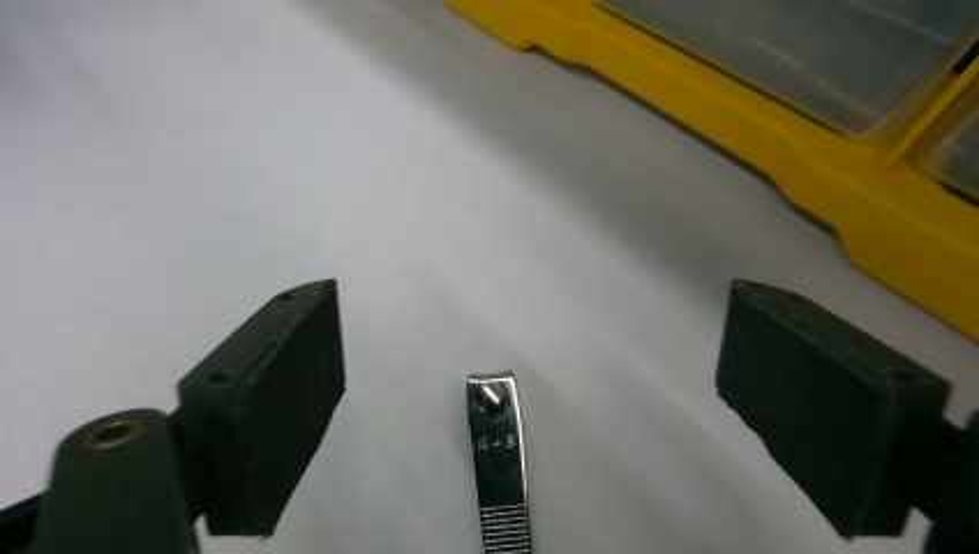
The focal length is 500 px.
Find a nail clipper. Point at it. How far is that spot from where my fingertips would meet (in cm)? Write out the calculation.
Where the fingertips would meet: pixel (528, 305), depth: about 11.2 cm
Nail clipper: pixel (497, 469), depth: about 10.9 cm
Ahead = object depth - fingertip depth = 10.9 - 11.2 = -0.3 cm
Right of the fingertips: about -0.7 cm
Down from the fingertips: about 3.5 cm
Total distance = sqrt(ahead^2 + right^2 + down^2) = sqrt((-0.3)^2 + (-0.7)^2 + 3.5^2) = 3.6 cm
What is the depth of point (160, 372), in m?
0.132
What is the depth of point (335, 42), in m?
0.211
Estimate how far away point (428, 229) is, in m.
0.155
